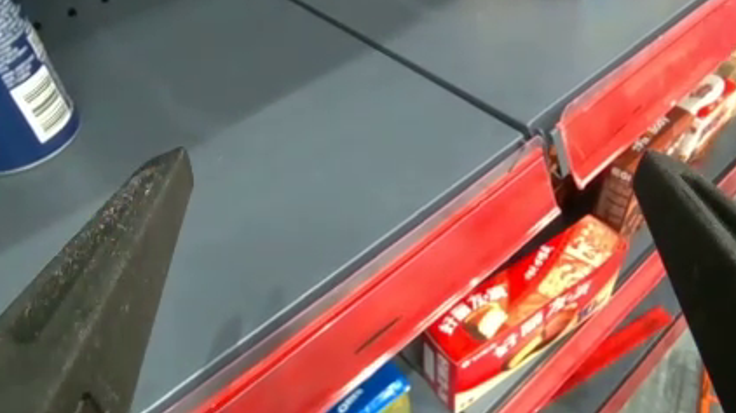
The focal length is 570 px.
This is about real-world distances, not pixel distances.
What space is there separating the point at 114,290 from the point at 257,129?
0.767 feet

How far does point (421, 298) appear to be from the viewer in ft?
0.864

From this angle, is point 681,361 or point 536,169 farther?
point 681,361

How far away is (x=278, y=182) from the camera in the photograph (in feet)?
0.942

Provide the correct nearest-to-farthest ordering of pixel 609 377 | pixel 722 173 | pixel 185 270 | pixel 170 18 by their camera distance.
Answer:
pixel 185 270, pixel 170 18, pixel 722 173, pixel 609 377

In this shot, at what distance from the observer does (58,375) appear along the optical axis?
2.89 inches

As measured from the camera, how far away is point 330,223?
26.6 centimetres

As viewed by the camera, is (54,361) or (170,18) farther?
(170,18)

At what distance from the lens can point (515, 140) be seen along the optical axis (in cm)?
29.4

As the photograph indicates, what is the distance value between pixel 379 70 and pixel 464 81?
5.1 centimetres

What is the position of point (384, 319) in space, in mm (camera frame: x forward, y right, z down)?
(253, 7, 49)

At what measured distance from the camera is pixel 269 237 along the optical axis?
0.863 feet

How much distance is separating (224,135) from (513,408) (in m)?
0.470

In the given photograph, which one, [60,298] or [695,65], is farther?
[695,65]

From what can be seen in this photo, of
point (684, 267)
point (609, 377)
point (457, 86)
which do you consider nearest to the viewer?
point (684, 267)

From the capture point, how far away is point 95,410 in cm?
8.3

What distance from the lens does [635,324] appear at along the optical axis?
1.064 metres

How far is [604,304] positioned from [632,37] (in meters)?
0.422

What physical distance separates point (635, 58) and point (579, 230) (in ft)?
1.095

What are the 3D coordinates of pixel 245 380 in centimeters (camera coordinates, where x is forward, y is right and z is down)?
(21.9, -4.7, 6.6)

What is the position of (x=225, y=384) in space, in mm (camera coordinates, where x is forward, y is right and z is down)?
(217, -53, 66)

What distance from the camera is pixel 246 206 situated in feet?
0.909

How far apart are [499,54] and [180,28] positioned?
0.213 metres
